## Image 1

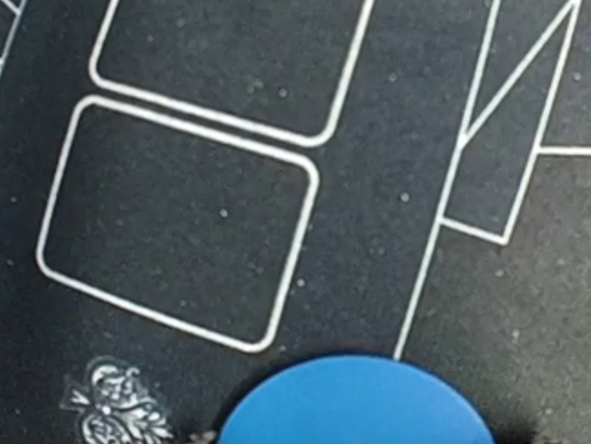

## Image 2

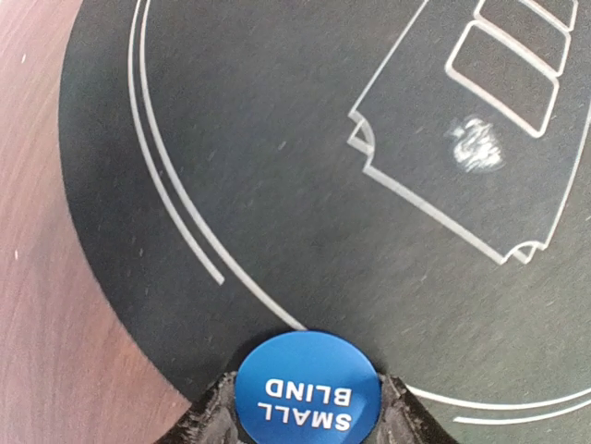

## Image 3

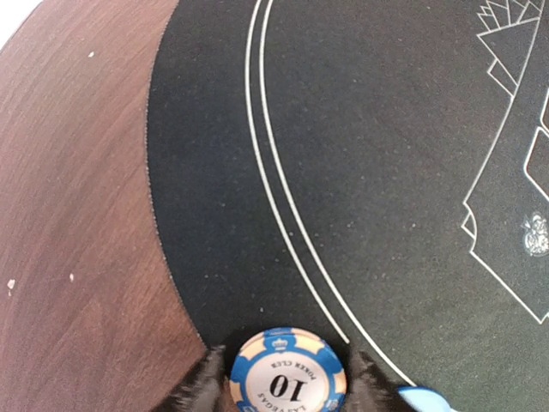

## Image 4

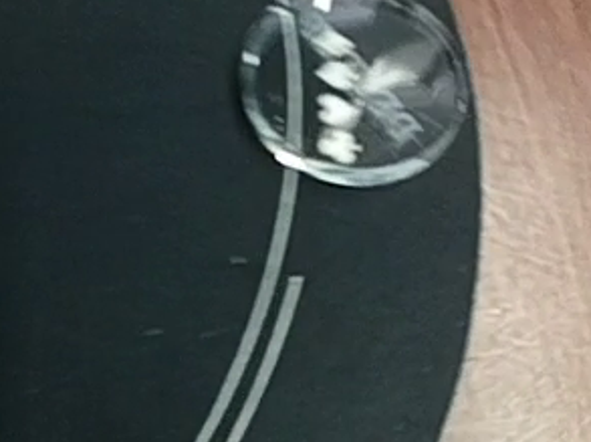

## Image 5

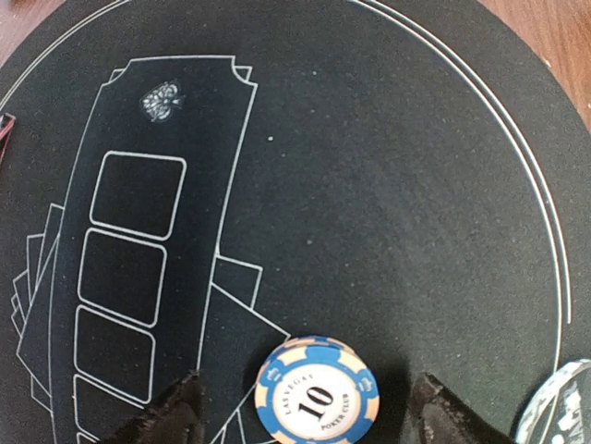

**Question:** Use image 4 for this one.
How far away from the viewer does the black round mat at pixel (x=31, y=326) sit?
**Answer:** around 16.2 centimeters

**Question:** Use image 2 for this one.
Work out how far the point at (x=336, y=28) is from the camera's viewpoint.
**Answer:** around 10.0 centimeters

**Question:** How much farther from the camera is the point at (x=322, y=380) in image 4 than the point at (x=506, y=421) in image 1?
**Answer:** 6.3 centimeters

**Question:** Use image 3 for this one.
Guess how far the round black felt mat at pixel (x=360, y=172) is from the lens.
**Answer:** around 10.4 centimeters

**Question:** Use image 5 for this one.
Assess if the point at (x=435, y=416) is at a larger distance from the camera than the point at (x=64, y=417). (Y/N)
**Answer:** N

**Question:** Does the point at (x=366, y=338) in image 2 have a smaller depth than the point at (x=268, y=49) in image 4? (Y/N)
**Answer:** Y

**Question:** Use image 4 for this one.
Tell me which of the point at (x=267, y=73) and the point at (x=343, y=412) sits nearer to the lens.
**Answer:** the point at (x=343, y=412)

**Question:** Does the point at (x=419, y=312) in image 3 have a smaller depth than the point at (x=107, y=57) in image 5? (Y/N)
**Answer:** Y

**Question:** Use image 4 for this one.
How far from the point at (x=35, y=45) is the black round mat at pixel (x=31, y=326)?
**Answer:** around 8.7 centimeters

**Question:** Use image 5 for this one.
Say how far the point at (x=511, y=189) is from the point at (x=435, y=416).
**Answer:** around 8.7 centimeters

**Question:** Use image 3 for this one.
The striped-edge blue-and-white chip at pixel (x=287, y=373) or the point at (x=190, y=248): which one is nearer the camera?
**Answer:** the striped-edge blue-and-white chip at pixel (x=287, y=373)

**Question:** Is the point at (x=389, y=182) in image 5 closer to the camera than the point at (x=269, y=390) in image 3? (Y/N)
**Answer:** N

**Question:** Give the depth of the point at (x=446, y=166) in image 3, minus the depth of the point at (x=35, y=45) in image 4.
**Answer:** -9.0 centimeters

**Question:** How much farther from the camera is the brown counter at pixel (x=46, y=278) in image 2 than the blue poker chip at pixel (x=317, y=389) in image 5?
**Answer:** 2.2 centimeters

